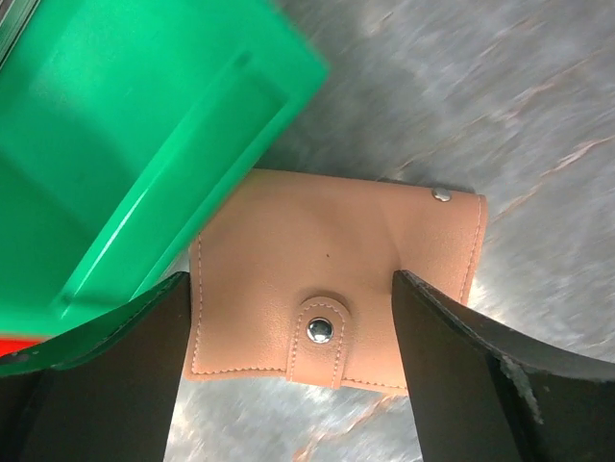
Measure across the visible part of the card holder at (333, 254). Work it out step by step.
Physical size: about 7.9 cm
Edge pixels: (327, 386), (342, 178)
Apparent size = sqrt((342 - 327)^2 + (386 - 178)^2) = 209 px
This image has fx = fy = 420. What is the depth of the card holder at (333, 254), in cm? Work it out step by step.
Depth = focal length * physical size / apparent size = 420 * 7.9 / 209 = 15.9 cm
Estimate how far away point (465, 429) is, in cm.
8.5
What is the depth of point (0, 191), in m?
0.156
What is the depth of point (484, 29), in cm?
14.2
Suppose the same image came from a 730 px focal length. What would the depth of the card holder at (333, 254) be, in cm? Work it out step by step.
Depth = focal length * physical size / apparent size = 730 * 7.9 / 209 = 27.6 cm
